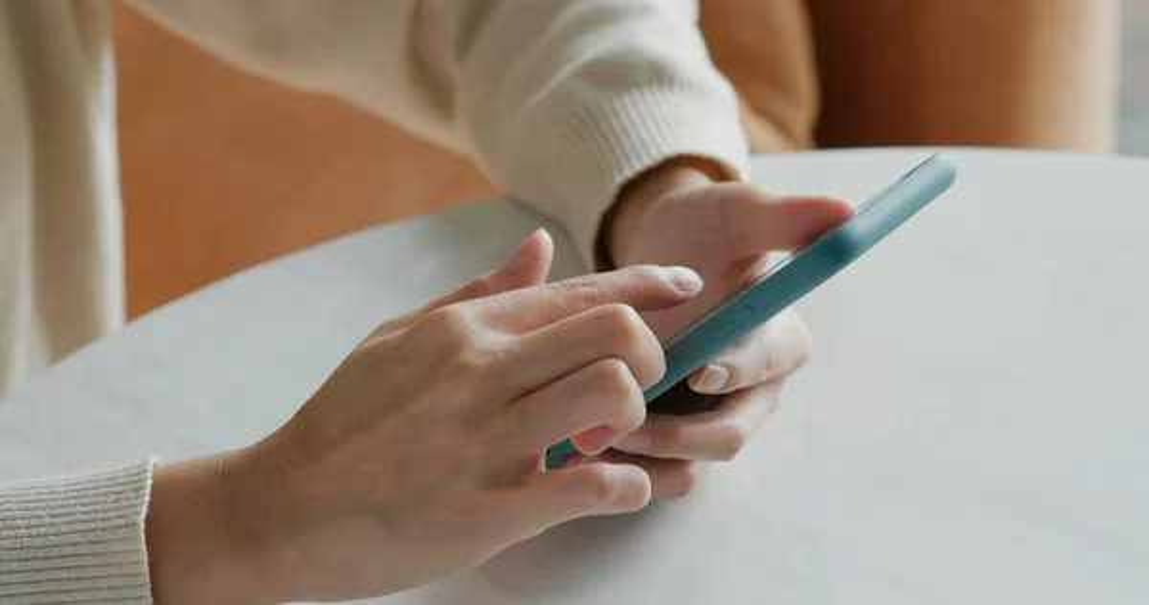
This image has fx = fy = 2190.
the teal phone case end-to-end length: 14.3 cm.
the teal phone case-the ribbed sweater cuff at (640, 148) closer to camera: The teal phone case.
